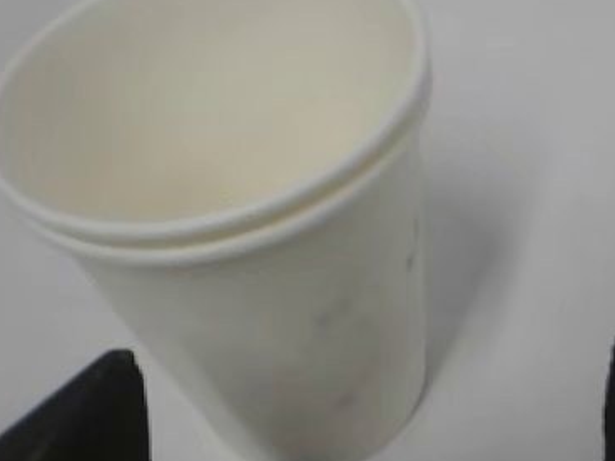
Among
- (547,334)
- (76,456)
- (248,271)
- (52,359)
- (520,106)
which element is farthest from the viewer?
(520,106)

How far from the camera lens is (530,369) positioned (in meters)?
0.186

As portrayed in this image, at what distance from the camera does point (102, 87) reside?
15.6cm

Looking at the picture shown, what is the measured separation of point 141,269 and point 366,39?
6.5cm

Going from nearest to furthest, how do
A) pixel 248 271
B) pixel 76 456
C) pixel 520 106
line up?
pixel 76 456
pixel 248 271
pixel 520 106

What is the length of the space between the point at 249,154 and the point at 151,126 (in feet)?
0.076

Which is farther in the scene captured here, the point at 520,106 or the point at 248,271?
the point at 520,106

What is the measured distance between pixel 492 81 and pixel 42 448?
0.678 ft

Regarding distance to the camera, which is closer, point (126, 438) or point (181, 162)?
point (126, 438)

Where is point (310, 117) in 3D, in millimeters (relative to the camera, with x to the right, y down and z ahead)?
(1, -23, 171)

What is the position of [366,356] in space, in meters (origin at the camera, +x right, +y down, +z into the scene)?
(0.011, 0.024, 0.157)

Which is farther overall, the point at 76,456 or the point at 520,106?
the point at 520,106

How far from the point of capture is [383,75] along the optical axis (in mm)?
156

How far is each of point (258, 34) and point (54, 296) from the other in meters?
0.109

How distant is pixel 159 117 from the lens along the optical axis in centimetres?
16.6

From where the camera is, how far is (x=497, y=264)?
8.28 inches

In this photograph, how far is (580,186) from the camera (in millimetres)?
223

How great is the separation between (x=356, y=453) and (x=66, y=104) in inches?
3.65

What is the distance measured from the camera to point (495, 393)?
18.4 centimetres

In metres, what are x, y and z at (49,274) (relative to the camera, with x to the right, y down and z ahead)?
(-0.073, 0.013, 0.242)

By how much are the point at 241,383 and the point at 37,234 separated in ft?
0.419

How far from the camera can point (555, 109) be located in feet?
0.812

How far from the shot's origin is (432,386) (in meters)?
0.189
